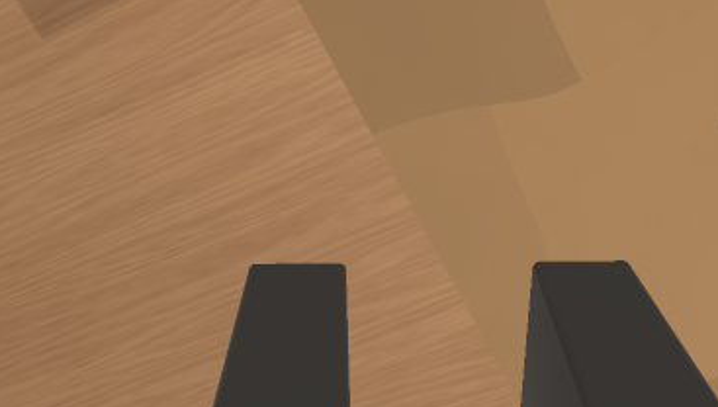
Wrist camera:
(1) Find the real distance, not the image one, between the spot at column 71, row 388 and the spot at column 564, row 40. Use cm. Reply in plain English.
Solution: roughly 103.6 cm
(2) In this photo, does the spot at column 564, row 40 lie less than 50 cm from the point the shot was taken from?
Solution: yep
(3) Need to know the nearer one: the spot at column 71, row 388 or the spot at column 413, row 55. Reply in plain English.
Solution: Closer: the spot at column 413, row 55
(4) how far away is the spot at column 699, row 243 from the camera in this shot
Use cm. Reply in plain English.
Solution: Approximately 29.2 cm.
(5) I want to know how far the spot at column 699, row 243 is from the spot at column 413, row 55. Use cm. Reply in plain English.
Solution: 10.5 cm or so.
